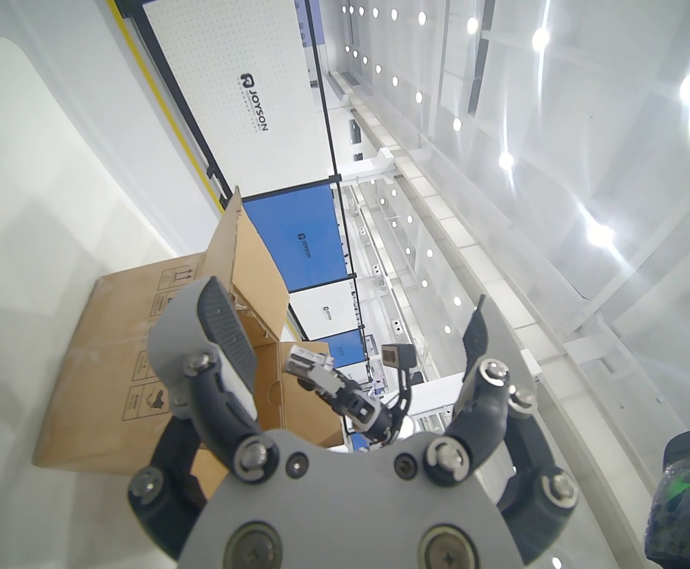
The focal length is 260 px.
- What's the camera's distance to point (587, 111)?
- 331.4 centimetres
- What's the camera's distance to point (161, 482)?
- 6.5 centimetres
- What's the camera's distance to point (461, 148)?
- 574.8 centimetres
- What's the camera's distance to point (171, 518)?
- 6.1 centimetres
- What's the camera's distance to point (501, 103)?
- 455.3 centimetres
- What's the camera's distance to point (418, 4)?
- 528.1 centimetres
